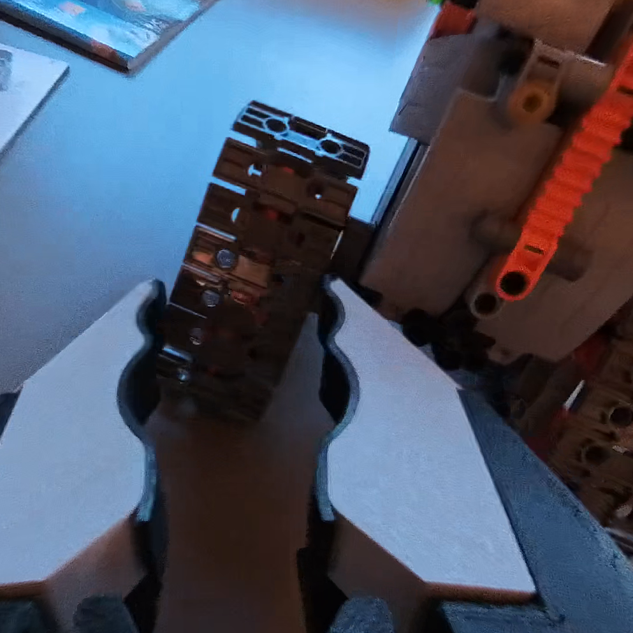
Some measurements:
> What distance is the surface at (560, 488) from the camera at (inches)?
3
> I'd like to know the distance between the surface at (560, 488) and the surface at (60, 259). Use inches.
7
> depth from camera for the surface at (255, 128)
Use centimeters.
14
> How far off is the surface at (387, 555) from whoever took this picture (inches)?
3
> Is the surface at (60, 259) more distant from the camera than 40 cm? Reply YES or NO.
NO
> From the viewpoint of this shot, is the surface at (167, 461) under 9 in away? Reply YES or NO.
YES
